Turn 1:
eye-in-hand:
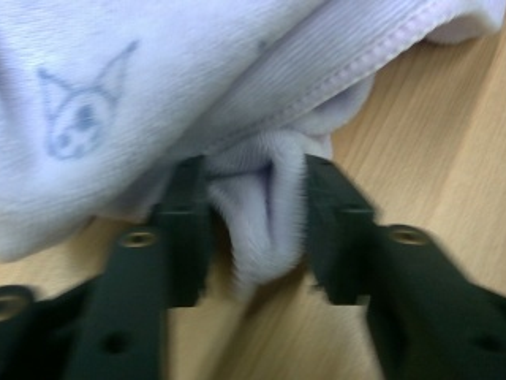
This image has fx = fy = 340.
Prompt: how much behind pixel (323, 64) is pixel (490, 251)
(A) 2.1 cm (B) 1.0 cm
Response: A

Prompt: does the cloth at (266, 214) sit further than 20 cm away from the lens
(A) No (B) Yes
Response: A

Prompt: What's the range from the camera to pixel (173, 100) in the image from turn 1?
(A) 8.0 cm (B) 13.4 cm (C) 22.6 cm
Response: A

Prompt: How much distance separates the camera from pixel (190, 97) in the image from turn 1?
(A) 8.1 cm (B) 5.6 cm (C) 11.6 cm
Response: A

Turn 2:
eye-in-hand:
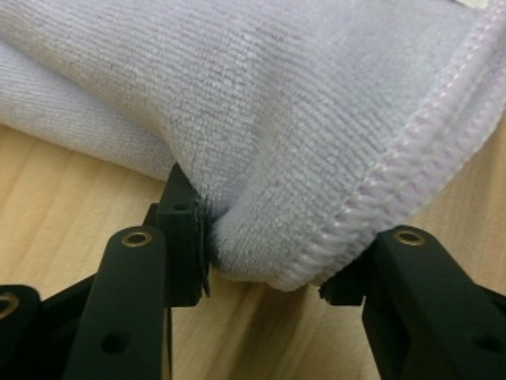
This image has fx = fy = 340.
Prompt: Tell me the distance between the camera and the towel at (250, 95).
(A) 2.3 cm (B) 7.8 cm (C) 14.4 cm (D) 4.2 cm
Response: B

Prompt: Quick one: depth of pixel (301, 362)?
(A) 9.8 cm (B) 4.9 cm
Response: A

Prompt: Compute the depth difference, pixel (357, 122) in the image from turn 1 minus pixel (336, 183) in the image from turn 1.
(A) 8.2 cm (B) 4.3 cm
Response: B

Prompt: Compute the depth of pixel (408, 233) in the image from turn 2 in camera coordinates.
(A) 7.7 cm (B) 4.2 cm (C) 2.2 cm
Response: A

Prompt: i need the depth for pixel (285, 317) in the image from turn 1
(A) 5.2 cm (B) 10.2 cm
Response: B

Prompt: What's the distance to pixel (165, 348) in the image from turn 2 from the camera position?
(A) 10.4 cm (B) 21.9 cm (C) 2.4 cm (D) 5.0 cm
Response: D

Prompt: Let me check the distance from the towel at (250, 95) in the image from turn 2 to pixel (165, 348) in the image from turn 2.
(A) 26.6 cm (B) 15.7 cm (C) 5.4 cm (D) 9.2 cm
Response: C

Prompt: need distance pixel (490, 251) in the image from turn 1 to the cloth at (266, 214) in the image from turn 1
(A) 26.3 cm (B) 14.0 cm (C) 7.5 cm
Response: C

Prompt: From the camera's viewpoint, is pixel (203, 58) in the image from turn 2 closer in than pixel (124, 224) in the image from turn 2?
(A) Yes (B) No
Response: A

